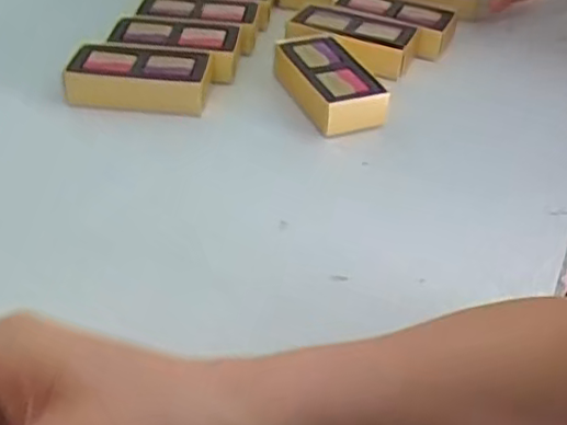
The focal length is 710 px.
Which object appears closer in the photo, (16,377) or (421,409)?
(16,377)

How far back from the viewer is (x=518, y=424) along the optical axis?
29.6cm

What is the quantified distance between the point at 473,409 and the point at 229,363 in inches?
4.35

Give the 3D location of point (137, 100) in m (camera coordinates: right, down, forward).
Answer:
(-0.116, -0.090, 0.562)

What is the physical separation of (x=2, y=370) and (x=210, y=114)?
0.381m

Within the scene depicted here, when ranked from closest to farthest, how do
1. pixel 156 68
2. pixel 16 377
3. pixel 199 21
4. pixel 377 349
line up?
pixel 16 377 < pixel 377 349 < pixel 156 68 < pixel 199 21

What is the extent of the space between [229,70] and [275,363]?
39.8 centimetres

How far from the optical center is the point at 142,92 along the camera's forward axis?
557mm

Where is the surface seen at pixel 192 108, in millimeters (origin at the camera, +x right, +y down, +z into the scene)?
(-73, -83, 567)

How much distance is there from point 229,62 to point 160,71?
0.063 m

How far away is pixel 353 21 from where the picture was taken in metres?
0.655

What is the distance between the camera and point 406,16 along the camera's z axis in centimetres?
66.6

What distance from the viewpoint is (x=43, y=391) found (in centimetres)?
20.7

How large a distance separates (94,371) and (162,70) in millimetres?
391

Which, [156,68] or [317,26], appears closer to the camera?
[156,68]

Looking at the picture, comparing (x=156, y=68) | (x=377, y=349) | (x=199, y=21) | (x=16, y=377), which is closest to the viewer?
(x=16, y=377)

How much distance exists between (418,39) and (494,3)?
0.127 meters

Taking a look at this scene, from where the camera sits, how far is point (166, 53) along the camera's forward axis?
58.8 centimetres

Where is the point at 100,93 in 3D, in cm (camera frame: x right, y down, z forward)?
(-14.6, -9.5, 56.0)

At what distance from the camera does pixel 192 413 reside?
214mm

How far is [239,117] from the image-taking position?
1.872 feet

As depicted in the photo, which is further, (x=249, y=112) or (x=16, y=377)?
(x=249, y=112)

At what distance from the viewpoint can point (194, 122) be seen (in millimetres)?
571
